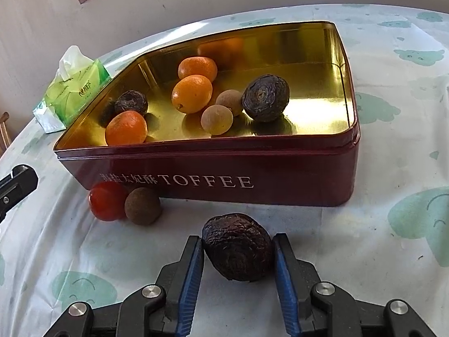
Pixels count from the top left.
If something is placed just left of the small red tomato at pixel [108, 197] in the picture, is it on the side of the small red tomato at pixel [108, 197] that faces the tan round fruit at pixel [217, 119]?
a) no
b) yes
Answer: a
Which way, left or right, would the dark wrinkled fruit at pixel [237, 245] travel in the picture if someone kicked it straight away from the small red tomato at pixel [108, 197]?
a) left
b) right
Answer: b
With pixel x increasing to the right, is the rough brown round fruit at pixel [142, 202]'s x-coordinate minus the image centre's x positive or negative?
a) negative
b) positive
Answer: a
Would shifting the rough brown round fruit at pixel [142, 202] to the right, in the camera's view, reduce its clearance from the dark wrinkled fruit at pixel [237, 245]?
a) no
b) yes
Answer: b
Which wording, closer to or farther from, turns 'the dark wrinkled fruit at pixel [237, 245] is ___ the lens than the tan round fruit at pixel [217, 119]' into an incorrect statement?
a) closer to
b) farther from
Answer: b
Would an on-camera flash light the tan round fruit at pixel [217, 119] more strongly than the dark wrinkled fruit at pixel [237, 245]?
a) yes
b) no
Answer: b
